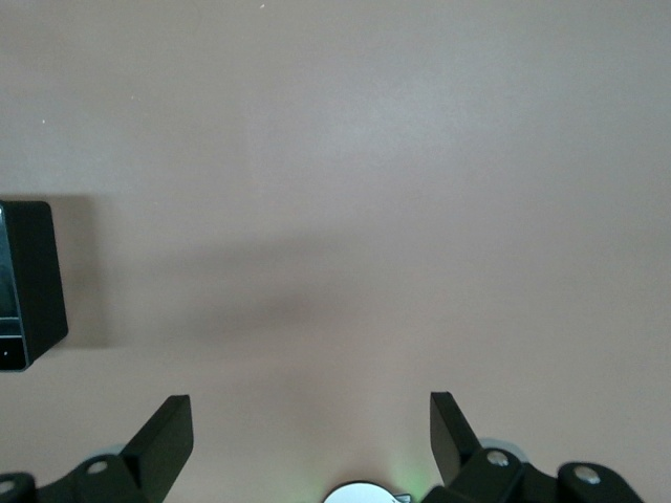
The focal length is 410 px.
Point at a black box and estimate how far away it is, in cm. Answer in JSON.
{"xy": [34, 322], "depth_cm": 57.1}
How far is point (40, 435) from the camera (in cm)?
70.6
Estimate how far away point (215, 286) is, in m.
0.645
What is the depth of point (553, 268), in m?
0.633
